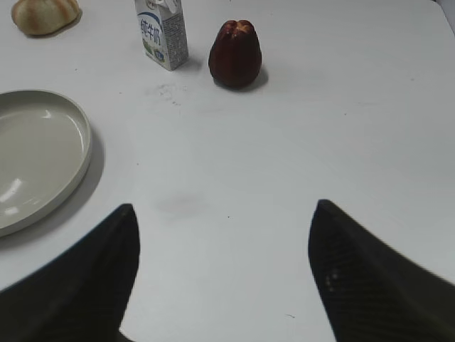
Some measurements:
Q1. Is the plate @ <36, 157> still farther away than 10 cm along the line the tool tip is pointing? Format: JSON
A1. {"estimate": true}

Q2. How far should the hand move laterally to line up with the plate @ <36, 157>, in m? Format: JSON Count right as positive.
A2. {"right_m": -0.223}

